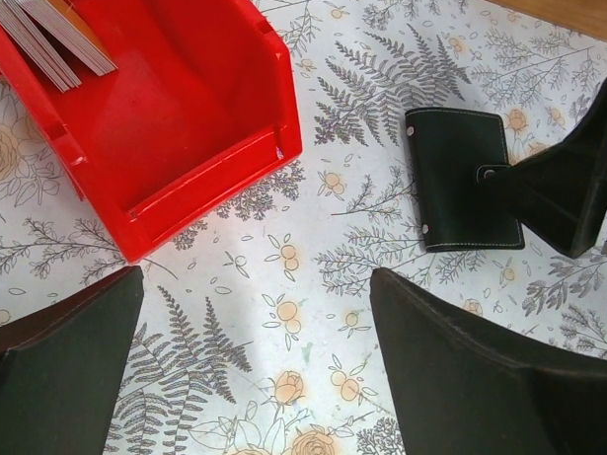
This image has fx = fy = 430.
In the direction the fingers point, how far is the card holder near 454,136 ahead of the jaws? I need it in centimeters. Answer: 16.0
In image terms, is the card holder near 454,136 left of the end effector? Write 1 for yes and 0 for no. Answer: 0
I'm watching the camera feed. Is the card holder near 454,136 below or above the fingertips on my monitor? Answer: above
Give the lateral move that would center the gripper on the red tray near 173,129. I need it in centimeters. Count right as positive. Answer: -5.5
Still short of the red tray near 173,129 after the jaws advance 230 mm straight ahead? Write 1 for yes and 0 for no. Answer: 0
